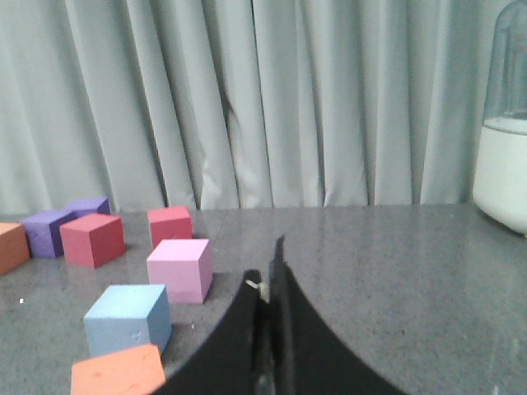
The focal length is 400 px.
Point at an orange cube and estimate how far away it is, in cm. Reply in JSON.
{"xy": [13, 242], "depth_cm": 60.3}
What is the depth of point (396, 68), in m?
0.732
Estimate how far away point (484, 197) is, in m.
0.697
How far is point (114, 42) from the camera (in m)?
0.746
